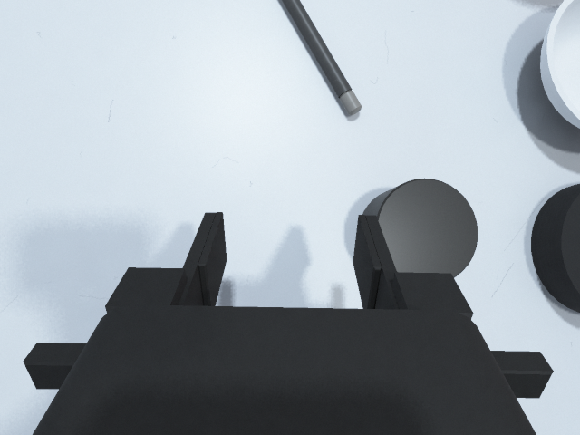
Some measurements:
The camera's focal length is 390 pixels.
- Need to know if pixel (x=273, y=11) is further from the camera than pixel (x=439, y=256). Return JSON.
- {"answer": true}
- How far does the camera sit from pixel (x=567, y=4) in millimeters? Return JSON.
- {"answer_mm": 179}
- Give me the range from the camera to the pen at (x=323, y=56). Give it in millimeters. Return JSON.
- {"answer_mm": 183}
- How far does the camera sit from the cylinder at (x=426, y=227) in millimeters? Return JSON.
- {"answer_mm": 159}
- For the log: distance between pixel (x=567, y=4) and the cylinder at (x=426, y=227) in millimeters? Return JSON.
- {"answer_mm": 126}
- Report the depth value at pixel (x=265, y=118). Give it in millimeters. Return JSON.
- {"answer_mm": 184}
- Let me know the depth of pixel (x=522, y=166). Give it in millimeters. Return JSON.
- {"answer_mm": 195}
